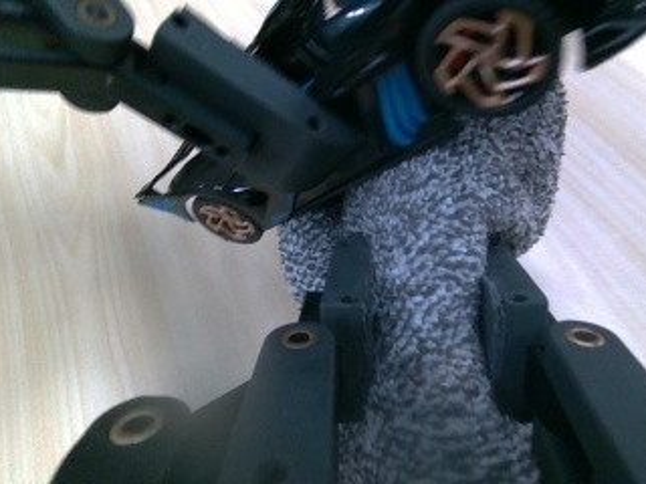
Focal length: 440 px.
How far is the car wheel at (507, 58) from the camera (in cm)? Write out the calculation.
Physical size ≈ 2.1 cm
Opposite edges: (416, 58), (558, 58)
Size in pixels = 558 - 416 = 142 px
Distance = focal length * physical size / size in pixels = 440 * 2.1 / 142 = 6.5 cm
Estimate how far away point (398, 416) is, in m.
0.079
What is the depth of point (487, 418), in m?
0.076
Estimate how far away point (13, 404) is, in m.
0.194
